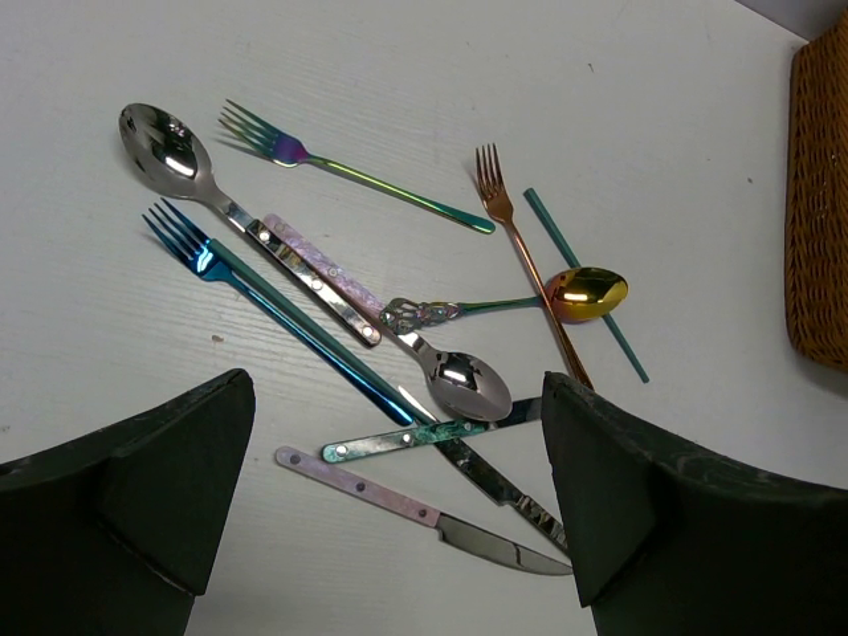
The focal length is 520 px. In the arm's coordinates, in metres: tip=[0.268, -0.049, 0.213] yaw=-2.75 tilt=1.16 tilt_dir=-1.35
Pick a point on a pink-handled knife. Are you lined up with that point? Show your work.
Pink-handled knife: pixel (412, 510)
Going straight down, the gripper lands at: (292, 418)
Gap right in the picture ≈ 0.082 m
Gap up in the picture ≈ -0.059 m
Picture right, in the arm's axes = (cos(yaw), sin(yaw)) = (cos(-2.75), sin(-2.75)) = (-0.924, -0.382)
Picture up, in the arm's axes = (-sin(yaw), cos(yaw)) = (0.382, -0.924)
Move = gap right * picture right + gap up * picture up = 0.082 * (-0.924, -0.382) + (-0.059) * (0.382, -0.924) = (-0.098, 0.023) m
Target = tip + move = (0.268, -0.049) + (-0.098, 0.023) = (0.170, -0.026) m
Length of the move = sqrt((-0.098)^2 + 0.023^2) = 0.101 m
Lined up (within 0.02 m)? 0.101 >= 0.02, so no
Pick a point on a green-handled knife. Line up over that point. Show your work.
Green-handled knife: pixel (398, 436)
Going straight down, the gripper lands at: (292, 418)
Gap right in the picture ≈ 0.069 m
Gap up in the picture ≈ -0.011 m
Picture right, in the arm's axes = (cos(yaw), sin(yaw)) = (cos(-2.75), sin(-2.75)) = (-0.924, -0.382)
Picture up, in the arm's axes = (-sin(yaw), cos(yaw)) = (0.382, -0.924)
Move = gap right * picture right + gap up * picture up = 0.069 * (-0.924, -0.382) + (-0.011) * (0.382, -0.924) = (-0.068, -0.016) m
Target = tip + move = (0.268, -0.049) + (-0.068, -0.016) = (0.200, -0.065) m
Length of the move = sqrt((-0.068)^2 + (-0.016)^2) = 0.070 m
Already lined up (within 0.02 m)? 0.070 >= 0.02, so no
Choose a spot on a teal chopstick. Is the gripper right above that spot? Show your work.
Teal chopstick: pixel (561, 243)
Going straight down, the gripper lands at: (292, 418)
Gap right in the picture ≈ 0.205 m
Gap up in the picture ≈ 0.145 m
Picture right, in the arm's axes = (cos(yaw), sin(yaw)) = (cos(-2.75), sin(-2.75)) = (-0.924, -0.382)
Picture up, in the arm's axes = (-sin(yaw), cos(yaw)) = (0.382, -0.924)
Move = gap right * picture right + gap up * picture up = 0.205 * (-0.924, -0.382) + 0.145 * (0.382, -0.924) = (-0.134, -0.212) m
Target = tip + move = (0.268, -0.049) + (-0.134, -0.212) = (0.134, -0.261) m
Length of the move = sqrt((-0.134)^2 + (-0.212)^2) = 0.251 m
Lined up (within 0.02 m)? 0.251 >= 0.02, so no
